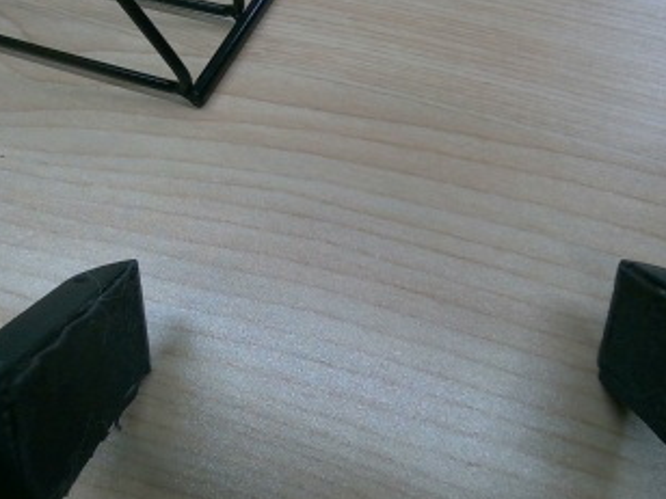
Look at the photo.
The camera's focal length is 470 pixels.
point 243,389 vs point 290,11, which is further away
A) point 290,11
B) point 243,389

A)

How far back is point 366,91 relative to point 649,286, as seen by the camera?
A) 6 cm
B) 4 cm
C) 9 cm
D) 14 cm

A)

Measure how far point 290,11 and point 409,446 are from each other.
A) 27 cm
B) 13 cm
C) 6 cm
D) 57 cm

B)

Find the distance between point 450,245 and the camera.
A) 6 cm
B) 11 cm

B)

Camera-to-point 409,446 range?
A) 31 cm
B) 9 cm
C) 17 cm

B)

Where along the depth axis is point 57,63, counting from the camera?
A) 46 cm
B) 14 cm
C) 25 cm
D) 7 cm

B)

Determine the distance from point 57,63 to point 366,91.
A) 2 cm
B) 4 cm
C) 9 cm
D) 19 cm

C)

